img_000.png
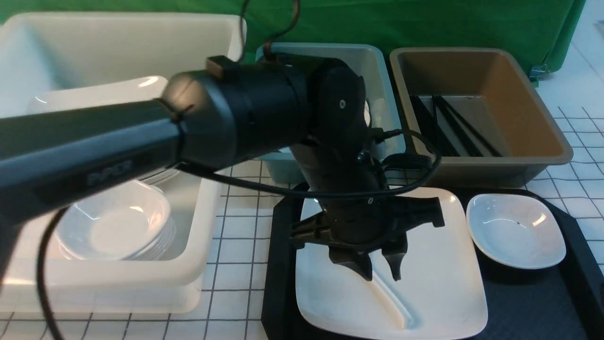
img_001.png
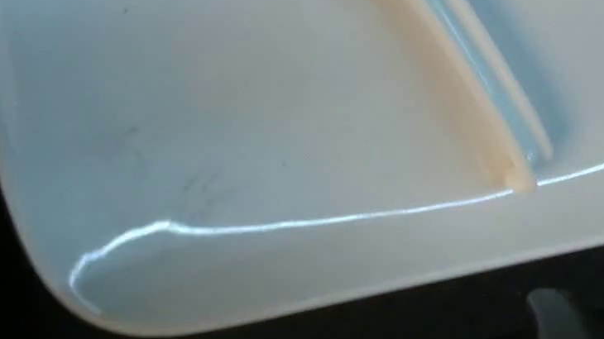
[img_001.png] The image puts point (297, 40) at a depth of 184 mm.
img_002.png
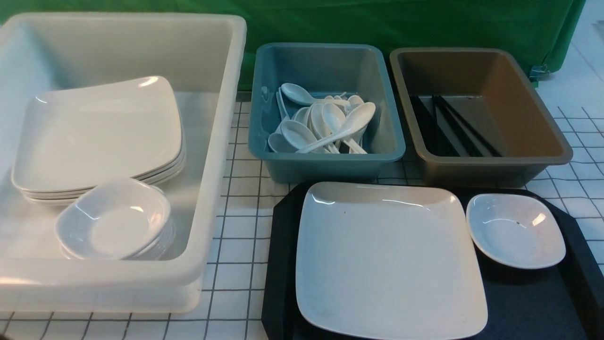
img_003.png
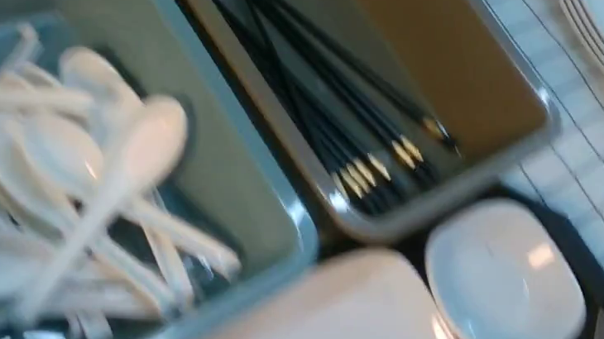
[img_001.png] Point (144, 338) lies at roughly 201 mm from the camera.
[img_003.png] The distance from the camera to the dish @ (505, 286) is 584 mm.
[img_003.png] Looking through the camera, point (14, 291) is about 428 mm away.
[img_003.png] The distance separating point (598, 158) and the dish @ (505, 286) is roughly 177 mm.
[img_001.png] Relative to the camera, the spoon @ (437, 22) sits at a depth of 193 mm.
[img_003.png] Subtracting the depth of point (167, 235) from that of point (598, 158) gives 199 mm.
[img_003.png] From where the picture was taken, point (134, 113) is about 477 mm away.
